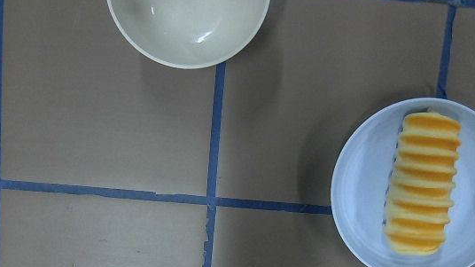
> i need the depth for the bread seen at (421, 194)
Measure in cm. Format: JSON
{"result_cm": 42.5}
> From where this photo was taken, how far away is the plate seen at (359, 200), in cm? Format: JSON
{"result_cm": 46.8}
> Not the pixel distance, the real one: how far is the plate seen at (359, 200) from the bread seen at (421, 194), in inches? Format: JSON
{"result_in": 2.6}
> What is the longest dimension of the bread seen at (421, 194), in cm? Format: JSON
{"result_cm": 15.0}
